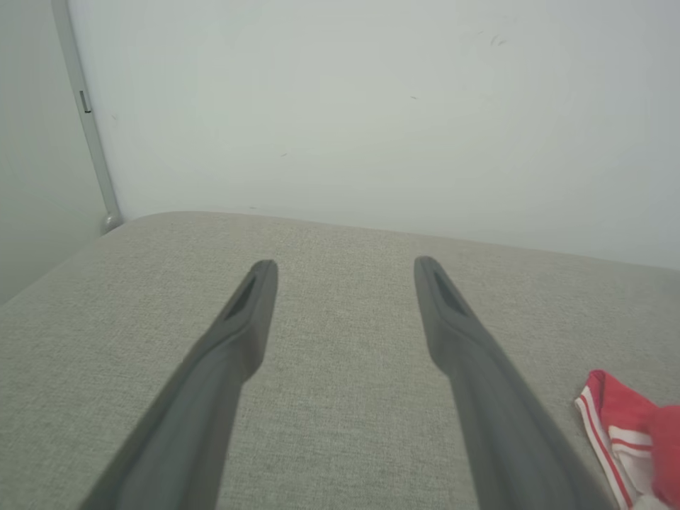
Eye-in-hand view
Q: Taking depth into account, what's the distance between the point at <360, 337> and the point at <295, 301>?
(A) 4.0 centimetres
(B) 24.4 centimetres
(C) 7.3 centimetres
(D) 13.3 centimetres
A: C
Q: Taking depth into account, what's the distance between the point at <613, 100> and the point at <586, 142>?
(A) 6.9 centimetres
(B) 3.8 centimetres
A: A
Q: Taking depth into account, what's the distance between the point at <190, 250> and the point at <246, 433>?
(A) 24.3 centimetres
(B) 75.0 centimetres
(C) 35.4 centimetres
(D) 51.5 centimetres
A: A
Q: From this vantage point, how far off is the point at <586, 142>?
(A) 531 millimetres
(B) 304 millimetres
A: A
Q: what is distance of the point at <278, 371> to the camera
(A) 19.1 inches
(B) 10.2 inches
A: B
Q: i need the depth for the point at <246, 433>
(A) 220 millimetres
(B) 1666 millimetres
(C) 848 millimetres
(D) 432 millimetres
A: A
